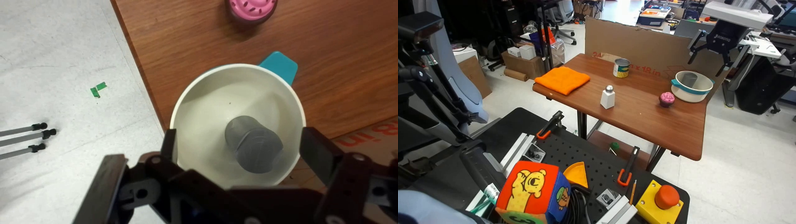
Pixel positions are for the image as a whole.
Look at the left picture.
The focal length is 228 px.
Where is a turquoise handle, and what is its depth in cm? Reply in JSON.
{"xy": [280, 67], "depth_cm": 20.0}
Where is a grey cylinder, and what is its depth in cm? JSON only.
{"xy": [253, 145], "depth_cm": 20.0}
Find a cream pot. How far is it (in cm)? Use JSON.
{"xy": [199, 124], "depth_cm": 25.6}
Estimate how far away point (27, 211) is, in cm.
104.1
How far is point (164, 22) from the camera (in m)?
0.246
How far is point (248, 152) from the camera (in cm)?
20.1
